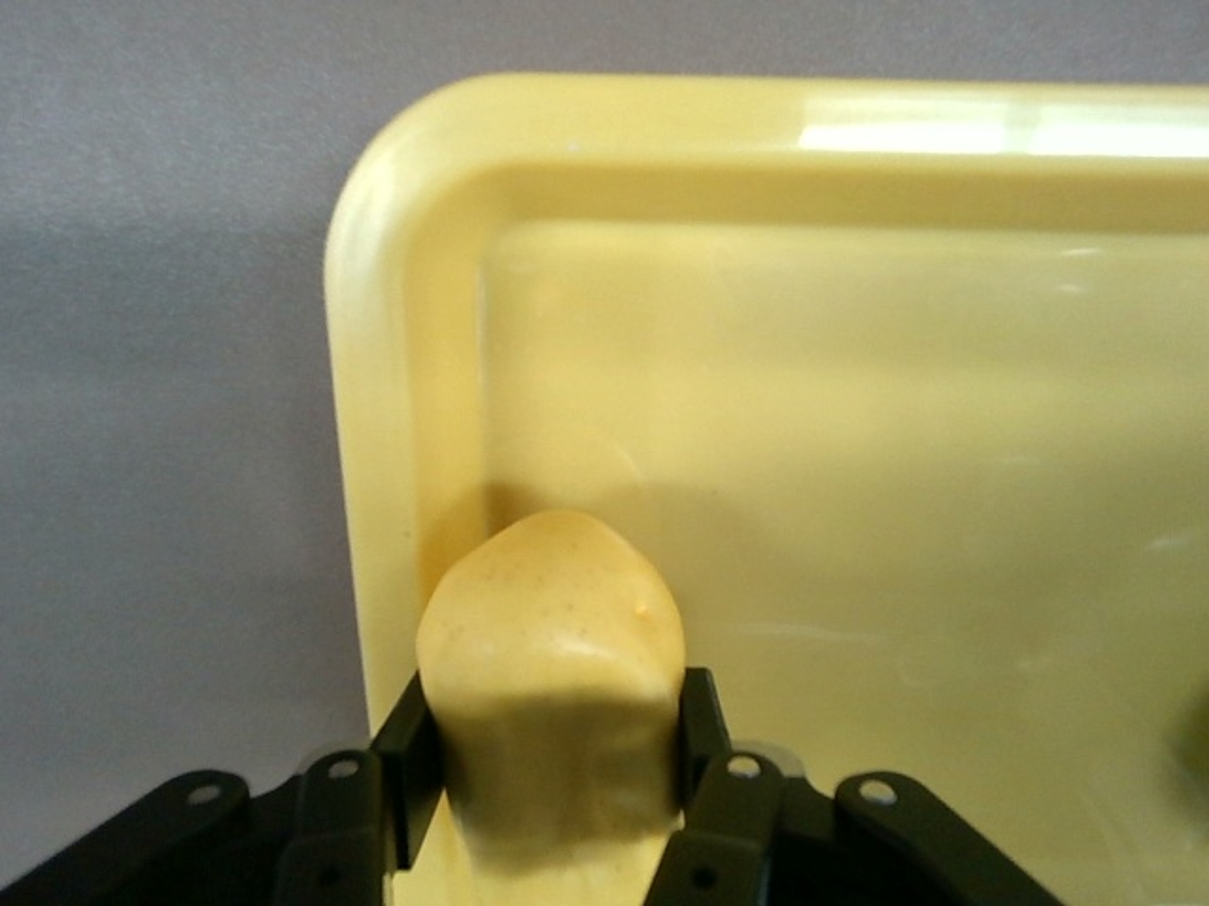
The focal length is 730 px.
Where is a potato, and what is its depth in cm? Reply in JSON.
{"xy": [550, 642], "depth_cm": 12.2}
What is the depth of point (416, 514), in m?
0.169
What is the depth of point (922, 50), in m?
0.152
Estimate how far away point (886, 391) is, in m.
0.172
